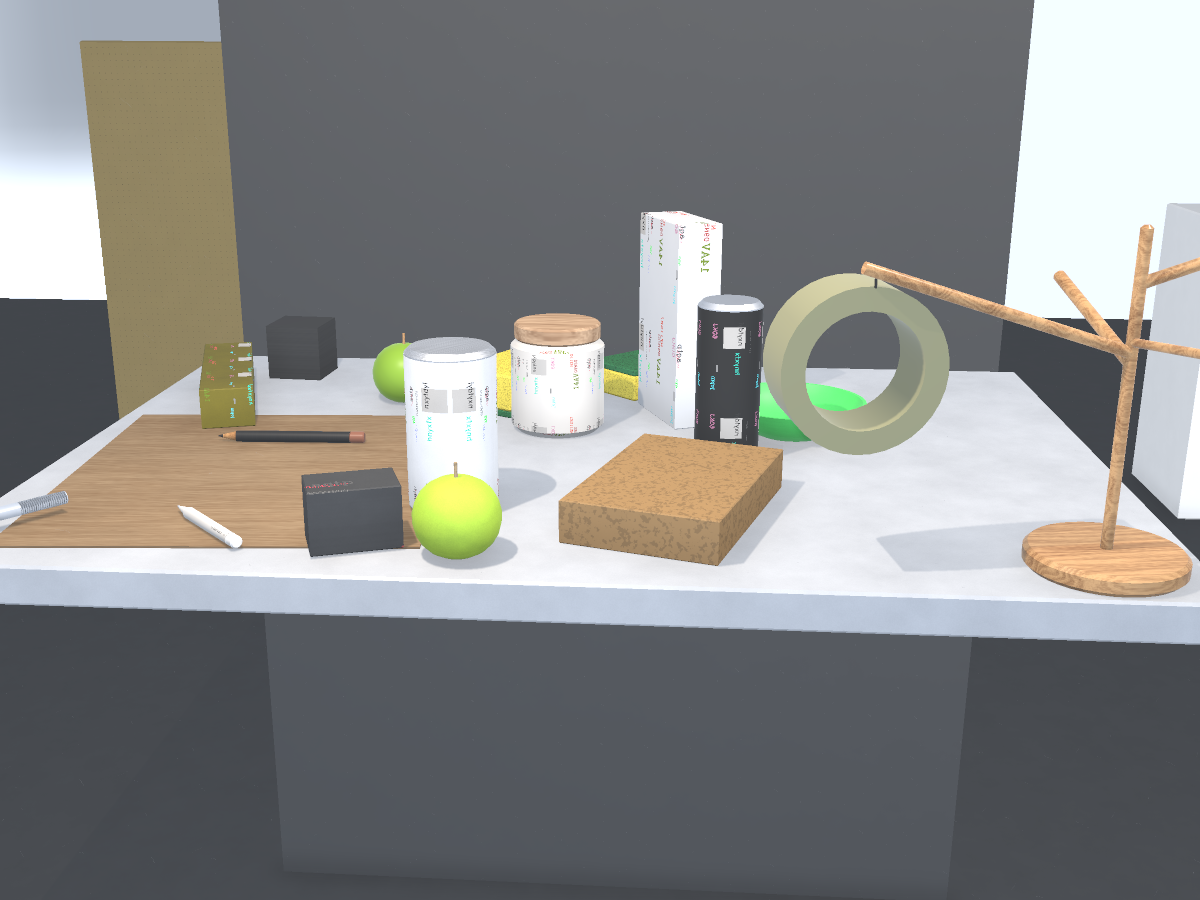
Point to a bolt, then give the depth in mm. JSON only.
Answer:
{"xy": [33, 505], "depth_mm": 932}

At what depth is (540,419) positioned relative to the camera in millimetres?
1142

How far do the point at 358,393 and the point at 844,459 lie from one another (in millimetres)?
488

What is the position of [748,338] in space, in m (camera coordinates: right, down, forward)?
(0.118, -0.088, 1.043)

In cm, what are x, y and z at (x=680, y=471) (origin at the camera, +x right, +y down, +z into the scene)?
(5.9, 1.6, 96.1)

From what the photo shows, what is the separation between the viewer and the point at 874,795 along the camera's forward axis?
168.8cm

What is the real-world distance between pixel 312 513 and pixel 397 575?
7.3cm

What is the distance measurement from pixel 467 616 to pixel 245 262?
0.83m

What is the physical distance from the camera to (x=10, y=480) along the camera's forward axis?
336.1 cm

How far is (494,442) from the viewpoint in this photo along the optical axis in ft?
3.12

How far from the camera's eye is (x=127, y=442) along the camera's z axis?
3.694ft

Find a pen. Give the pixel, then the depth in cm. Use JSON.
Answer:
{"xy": [296, 436], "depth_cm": 112.3}

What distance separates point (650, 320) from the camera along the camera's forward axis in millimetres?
1211

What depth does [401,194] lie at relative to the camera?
1.50 meters

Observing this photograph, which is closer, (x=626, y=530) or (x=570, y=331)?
(x=626, y=530)

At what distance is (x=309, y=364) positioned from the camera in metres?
1.34

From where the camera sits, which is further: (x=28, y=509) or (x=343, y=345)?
(x=343, y=345)

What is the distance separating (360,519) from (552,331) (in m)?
0.31

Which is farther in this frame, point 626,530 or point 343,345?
point 343,345
